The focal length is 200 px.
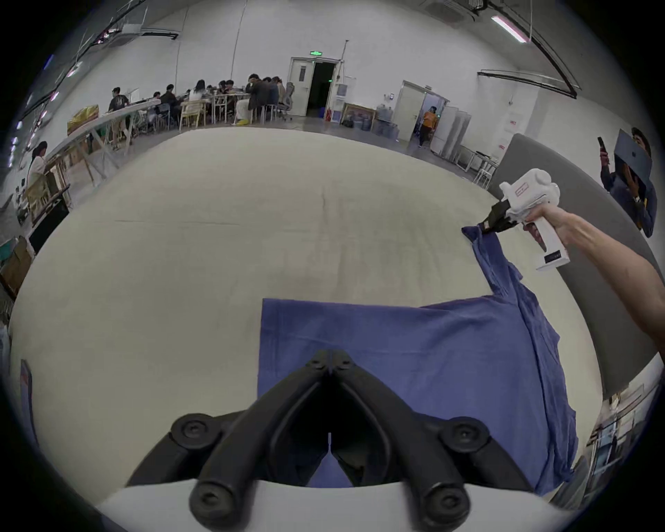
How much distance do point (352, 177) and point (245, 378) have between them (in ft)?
1.697

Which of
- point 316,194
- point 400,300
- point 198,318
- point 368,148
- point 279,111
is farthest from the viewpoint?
point 279,111

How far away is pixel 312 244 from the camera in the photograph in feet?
0.939

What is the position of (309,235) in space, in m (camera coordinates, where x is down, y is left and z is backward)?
(-0.050, 0.035, -0.300)

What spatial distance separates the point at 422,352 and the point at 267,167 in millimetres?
523

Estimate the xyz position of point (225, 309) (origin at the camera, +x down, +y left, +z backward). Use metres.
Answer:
(0.047, 0.118, -0.193)

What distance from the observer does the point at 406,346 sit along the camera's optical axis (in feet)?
0.661

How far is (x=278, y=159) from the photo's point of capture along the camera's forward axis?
0.516 metres

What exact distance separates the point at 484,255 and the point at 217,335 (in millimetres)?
532

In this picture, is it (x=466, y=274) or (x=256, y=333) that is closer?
(x=256, y=333)

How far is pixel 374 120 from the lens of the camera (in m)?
4.788

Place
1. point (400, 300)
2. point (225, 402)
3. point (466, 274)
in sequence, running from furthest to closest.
point (466, 274) > point (400, 300) > point (225, 402)

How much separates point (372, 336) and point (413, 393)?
79mm

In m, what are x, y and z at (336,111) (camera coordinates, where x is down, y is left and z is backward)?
(-4.905, -0.107, -4.929)

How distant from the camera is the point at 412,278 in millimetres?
280

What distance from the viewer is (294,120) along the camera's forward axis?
4.475 metres

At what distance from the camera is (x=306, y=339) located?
187 mm

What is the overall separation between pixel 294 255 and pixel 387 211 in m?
0.246

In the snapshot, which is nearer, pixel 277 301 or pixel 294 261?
pixel 277 301

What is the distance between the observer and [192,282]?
8.01 inches

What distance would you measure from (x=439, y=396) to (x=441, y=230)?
0.353 m

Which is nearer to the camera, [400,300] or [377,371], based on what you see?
[377,371]

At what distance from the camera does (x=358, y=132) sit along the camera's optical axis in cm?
472.3
